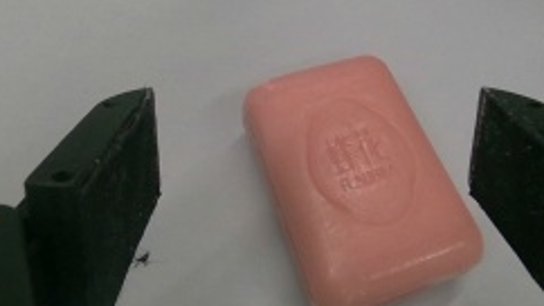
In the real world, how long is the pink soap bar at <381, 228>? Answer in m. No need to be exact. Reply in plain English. Probably 0.07 metres.
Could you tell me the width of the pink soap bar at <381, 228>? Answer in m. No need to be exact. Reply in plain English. 0.05 metres
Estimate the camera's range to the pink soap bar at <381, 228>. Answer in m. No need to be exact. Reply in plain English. Looks like 0.14 metres.
